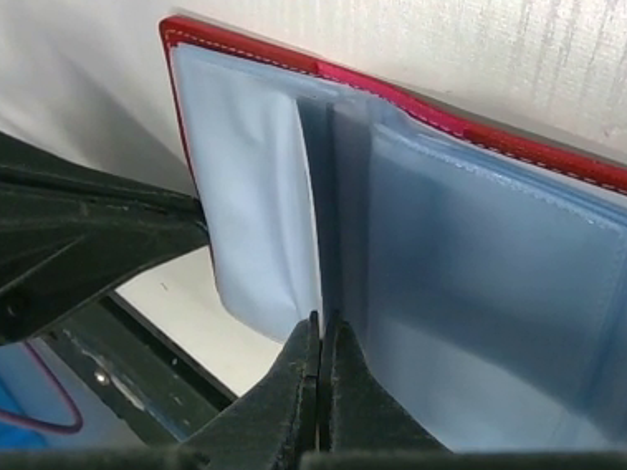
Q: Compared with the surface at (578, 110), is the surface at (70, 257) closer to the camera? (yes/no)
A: no
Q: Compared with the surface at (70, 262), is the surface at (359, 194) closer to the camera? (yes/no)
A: yes
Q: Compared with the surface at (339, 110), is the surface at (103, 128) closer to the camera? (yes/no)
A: no
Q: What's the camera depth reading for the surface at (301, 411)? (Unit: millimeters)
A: 92
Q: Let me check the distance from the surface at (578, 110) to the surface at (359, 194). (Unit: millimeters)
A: 59
